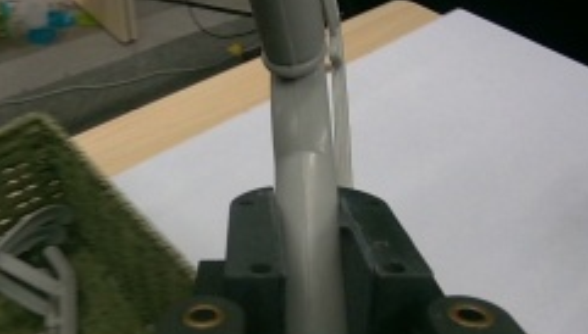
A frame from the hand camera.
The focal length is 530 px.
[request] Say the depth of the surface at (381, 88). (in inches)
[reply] 24.2 inches
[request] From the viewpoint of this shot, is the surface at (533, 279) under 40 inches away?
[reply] Yes
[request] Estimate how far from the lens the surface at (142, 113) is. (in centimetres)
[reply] 58.7 centimetres
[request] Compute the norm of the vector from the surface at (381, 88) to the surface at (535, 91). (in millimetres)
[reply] 181 millimetres
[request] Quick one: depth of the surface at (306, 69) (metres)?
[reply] 0.125 metres
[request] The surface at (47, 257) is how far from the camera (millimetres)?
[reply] 378 millimetres
